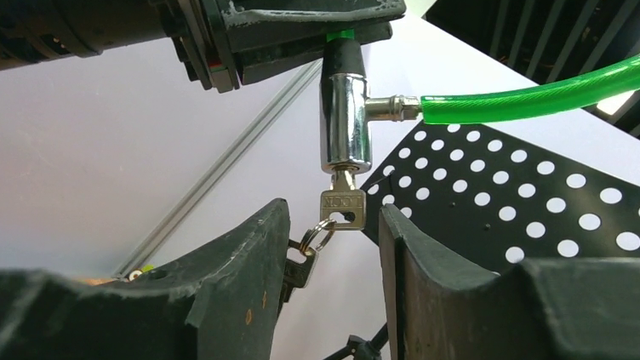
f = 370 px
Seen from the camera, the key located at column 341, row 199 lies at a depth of 143 mm.
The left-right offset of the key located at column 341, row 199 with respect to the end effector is 4 mm to the right.
